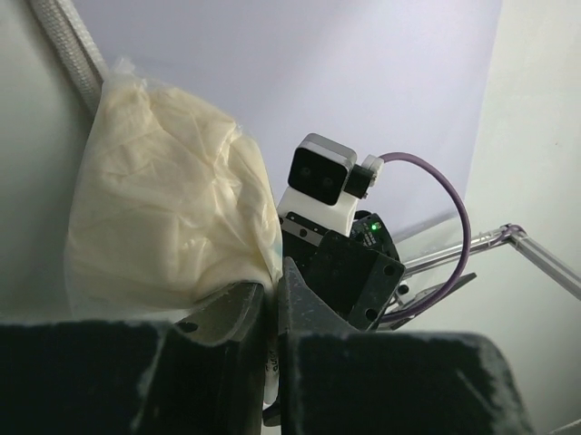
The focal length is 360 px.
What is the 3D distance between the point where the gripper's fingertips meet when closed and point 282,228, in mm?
122

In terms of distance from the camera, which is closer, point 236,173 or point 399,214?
point 236,173

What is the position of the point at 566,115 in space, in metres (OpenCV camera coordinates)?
(0.609, -0.229, 0.771)

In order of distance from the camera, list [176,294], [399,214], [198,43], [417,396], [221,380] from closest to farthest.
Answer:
[417,396] < [221,380] < [176,294] < [198,43] < [399,214]

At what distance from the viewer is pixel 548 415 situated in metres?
1.969

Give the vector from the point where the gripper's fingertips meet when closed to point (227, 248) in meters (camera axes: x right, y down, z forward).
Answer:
(-0.016, -0.008, -0.025)

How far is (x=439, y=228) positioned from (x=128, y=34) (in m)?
0.766

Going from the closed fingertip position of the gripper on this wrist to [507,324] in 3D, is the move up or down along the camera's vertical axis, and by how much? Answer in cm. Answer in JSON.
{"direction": "down", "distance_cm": 35.4}

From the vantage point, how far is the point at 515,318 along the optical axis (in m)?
1.228

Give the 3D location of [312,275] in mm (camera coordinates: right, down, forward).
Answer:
(17, 40, 255)

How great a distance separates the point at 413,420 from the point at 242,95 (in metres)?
0.584

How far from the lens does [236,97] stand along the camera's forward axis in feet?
1.852

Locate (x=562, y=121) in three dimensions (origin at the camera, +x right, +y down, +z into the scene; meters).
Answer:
(0.605, -0.217, 0.778)

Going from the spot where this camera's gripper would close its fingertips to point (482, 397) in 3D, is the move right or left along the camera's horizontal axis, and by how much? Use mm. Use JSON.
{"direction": "right", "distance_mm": 23}

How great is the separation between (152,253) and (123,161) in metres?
0.034

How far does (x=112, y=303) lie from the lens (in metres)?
0.125

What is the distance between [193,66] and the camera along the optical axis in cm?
52.2

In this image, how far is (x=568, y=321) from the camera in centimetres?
136.5

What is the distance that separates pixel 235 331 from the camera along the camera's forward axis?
0.071m

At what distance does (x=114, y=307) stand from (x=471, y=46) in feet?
2.322

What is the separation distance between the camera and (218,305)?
0.091m

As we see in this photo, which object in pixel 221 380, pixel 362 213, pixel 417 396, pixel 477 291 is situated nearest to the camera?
pixel 417 396

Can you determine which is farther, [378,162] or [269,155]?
[269,155]

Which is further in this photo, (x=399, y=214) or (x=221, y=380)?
(x=399, y=214)

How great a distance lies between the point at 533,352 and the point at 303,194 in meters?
1.642

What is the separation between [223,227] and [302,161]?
144 mm

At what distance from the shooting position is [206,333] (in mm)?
70
